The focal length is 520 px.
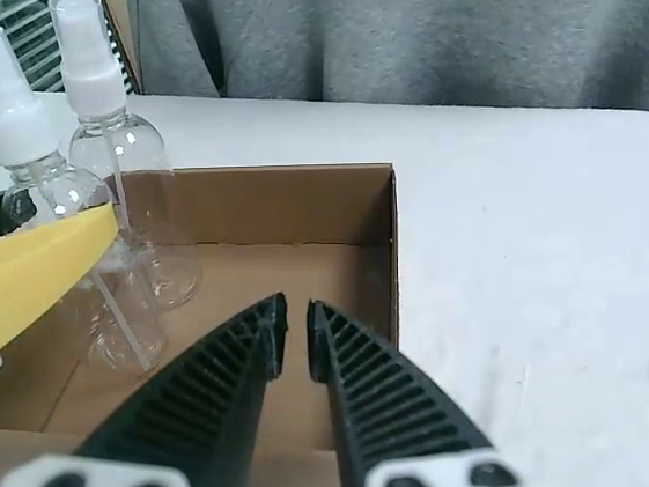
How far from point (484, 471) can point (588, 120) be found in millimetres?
435

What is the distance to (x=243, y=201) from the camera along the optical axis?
30.4 cm

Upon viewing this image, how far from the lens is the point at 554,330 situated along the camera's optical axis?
28.8 centimetres

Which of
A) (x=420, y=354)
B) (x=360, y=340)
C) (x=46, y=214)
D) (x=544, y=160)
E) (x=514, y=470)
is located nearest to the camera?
(x=514, y=470)

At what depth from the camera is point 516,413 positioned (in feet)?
0.821

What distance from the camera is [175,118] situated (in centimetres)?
50.2

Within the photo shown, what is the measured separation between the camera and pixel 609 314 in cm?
29.5

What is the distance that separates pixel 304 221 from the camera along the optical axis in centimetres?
31.4

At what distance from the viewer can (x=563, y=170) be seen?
400 mm

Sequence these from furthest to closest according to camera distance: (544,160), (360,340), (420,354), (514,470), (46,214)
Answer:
(544,160) → (420,354) → (46,214) → (360,340) → (514,470)

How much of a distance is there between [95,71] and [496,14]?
309 mm

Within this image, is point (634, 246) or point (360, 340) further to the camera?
point (634, 246)

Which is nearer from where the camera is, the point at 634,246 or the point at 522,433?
the point at 522,433

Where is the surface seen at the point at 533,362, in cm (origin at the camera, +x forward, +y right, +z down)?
(27.2, 10.8, 6.2)

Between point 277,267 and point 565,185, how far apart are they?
8.83 inches

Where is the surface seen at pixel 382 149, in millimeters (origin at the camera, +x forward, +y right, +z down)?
(436, 48, -78)

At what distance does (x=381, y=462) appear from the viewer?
8.2 cm

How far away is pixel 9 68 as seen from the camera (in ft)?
0.577

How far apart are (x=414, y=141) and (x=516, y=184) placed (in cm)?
9.3

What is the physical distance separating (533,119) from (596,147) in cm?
5.7

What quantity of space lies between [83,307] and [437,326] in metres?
0.182

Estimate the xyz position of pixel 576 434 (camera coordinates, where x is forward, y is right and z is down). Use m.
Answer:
(0.242, 0.116, 0.088)

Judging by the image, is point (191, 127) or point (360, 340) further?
point (191, 127)
